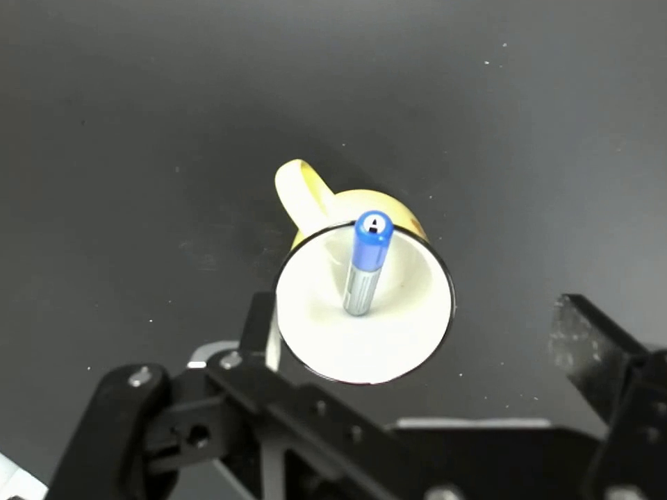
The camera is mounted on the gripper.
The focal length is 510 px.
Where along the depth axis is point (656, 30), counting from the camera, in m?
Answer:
0.293 m.
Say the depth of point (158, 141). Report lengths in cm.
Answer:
32.6 cm.
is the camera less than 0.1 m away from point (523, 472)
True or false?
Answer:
True.
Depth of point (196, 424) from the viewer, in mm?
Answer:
113 mm.
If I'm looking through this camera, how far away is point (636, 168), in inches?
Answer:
12.6 in.
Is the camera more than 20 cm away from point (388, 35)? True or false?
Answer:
True.
